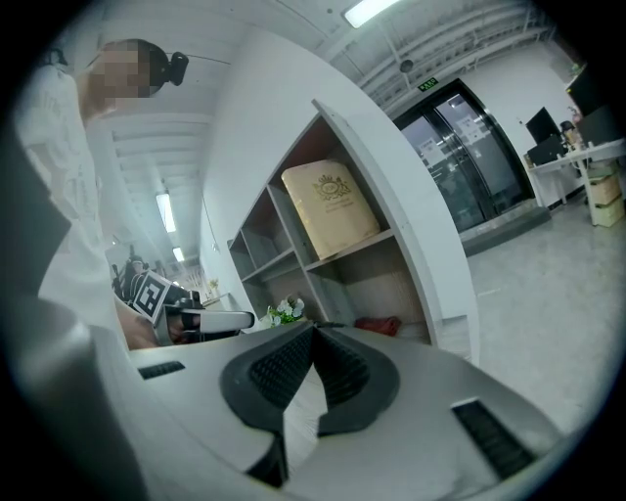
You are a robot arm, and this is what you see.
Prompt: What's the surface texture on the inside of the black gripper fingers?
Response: They have a fine grid-like, ridged texture.

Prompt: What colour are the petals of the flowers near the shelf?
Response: The petals are white.

Prompt: i need the depth for the surface at (374,331)
Use a full sentence.
Response: The surface at (374,331) is at a depth of 37.2 centimeters.

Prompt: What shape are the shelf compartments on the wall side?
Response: They're rectangular, open-fronted boxes.

